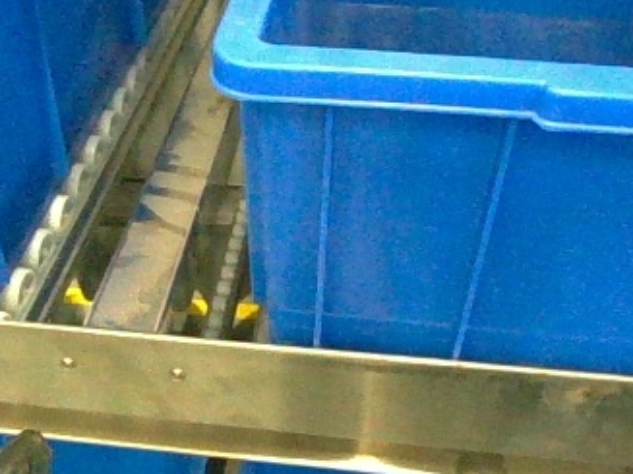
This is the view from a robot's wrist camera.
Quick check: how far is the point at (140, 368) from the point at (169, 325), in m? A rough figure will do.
0.08 m

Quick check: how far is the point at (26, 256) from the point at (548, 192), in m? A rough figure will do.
0.27 m

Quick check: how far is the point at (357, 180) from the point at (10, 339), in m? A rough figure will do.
0.18 m

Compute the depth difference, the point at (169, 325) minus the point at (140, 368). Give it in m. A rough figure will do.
0.08 m

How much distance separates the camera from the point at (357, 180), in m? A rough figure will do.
0.31 m

